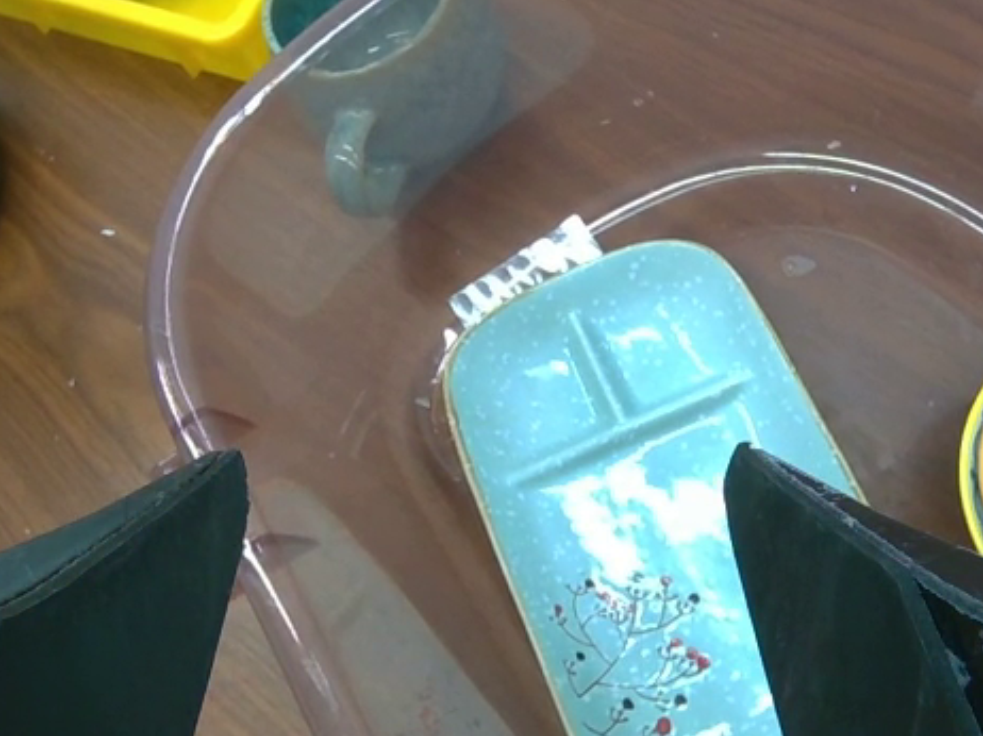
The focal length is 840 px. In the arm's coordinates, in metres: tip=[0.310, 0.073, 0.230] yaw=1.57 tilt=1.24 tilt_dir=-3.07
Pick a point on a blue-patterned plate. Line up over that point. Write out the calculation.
Blue-patterned plate: pixel (605, 396)
Where the gripper would land: (603, 583)
Error right in the picture ≈ 0.005 m
Error up in the picture ≈ 0.077 m
Picture right, in the arm's axes = (cos(yaw), sin(yaw)) = (cos(1.57), sin(1.57)) = (0.001, 1.000)
Picture up, in the arm's axes = (-sin(yaw), cos(yaw)) = (-1.000, 0.001)
Move = error right × picture right + error up × picture up = 0.005 × (0.001, 1.000) + 0.077 × (-1.000, 0.001) = (-0.077, 0.005) m
New position = tip + move = (0.310, 0.073) + (-0.077, 0.005) = (0.233, 0.078) m
Distance to move = √((-0.077)² + 0.005²) = 0.077 m
Lined up before moving (within 0.02 m)? 0.077 ≥ 0.02, so no
